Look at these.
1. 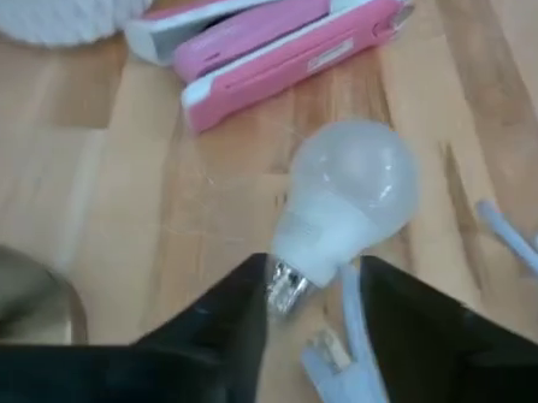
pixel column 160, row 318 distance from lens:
175 mm.
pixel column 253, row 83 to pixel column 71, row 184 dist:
112 mm.
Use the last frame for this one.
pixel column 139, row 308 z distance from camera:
177 mm.
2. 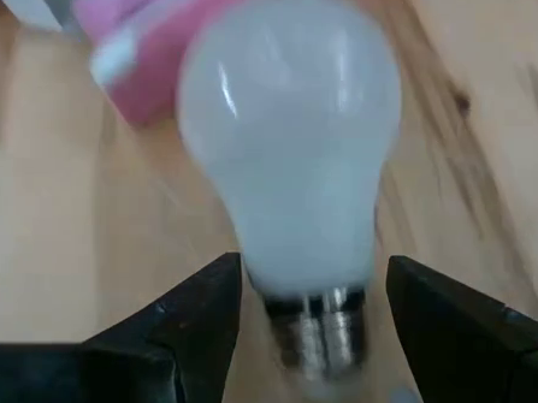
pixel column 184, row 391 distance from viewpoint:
63 mm.
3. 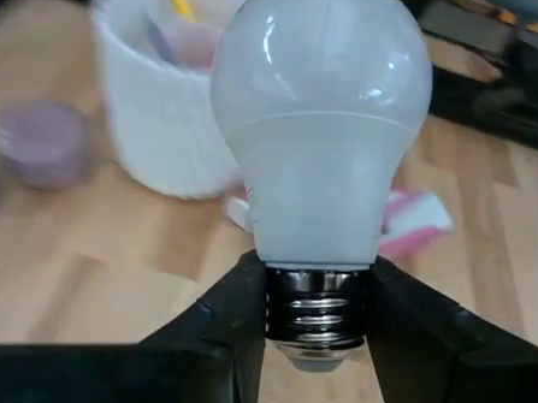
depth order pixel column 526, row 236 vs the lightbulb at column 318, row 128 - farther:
Pixel column 526, row 236.
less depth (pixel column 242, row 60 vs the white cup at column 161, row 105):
Pixel column 242, row 60.
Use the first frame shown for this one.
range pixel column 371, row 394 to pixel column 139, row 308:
108 mm.
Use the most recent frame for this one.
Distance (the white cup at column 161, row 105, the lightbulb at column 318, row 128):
168 mm.
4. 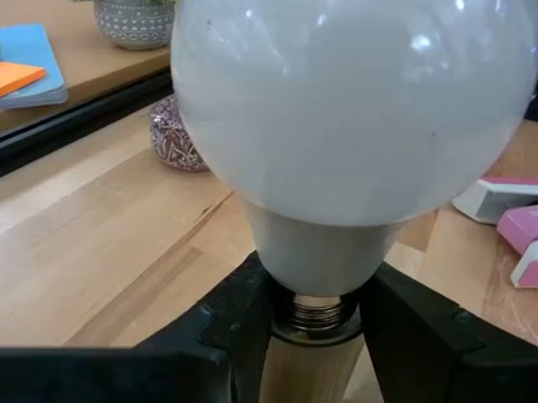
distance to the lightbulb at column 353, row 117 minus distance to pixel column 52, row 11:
-527 mm.
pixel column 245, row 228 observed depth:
245 mm.
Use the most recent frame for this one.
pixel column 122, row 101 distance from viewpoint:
347 mm.
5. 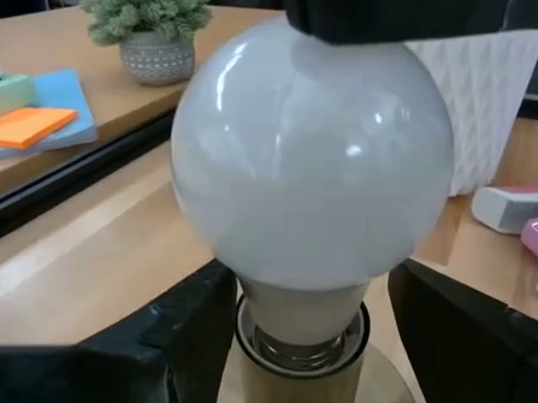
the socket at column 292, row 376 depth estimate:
107 mm.
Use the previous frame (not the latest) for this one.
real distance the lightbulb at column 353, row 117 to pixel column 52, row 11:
683 mm.
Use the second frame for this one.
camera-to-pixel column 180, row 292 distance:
79 mm.
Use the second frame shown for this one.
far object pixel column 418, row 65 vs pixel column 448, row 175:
Pixel column 418, row 65.
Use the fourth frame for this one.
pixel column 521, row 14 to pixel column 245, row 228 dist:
201 mm.
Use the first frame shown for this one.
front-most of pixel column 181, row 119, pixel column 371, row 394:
Pixel column 371, row 394.
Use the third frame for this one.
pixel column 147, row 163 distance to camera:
280 mm.
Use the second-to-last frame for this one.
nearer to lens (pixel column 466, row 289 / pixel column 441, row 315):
Pixel column 441, row 315.
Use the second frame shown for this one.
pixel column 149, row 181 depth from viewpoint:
133 mm.
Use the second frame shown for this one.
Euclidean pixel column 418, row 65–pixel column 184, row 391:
140 mm.
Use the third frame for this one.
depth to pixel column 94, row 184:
295 mm.
